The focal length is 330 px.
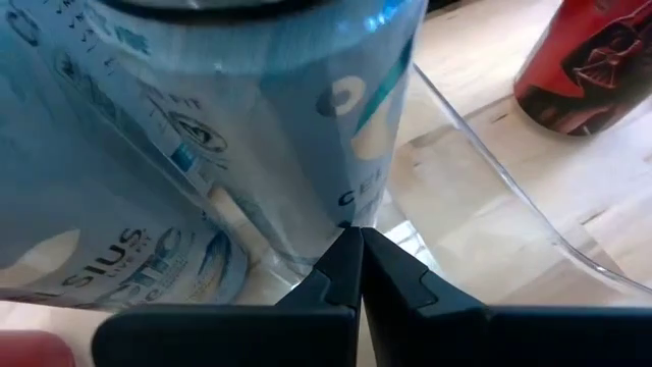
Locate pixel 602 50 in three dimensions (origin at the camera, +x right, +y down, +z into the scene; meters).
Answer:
(0.129, -0.064, 0.154)

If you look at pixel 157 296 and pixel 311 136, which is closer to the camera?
pixel 311 136

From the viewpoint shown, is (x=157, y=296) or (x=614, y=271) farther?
(x=614, y=271)

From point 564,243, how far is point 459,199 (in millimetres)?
60

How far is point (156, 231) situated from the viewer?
0.094 m

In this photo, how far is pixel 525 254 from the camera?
18.0 centimetres

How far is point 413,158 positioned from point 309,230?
0.397 ft

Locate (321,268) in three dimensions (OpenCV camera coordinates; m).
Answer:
(-0.002, 0.019, 0.075)

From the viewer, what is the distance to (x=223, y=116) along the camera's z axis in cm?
5.8

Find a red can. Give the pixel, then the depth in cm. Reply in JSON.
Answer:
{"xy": [586, 55], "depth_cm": 16.1}

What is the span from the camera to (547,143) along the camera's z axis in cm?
20.8

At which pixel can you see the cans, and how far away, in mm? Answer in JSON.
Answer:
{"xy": [235, 153], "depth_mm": 68}

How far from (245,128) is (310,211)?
3.9 cm

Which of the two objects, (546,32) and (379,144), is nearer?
(379,144)

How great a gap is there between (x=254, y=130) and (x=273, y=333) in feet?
0.122

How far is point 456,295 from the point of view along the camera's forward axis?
2.51 inches

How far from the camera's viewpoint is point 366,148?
78mm

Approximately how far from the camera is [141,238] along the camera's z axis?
0.290 feet

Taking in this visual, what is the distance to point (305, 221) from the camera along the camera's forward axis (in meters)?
0.100
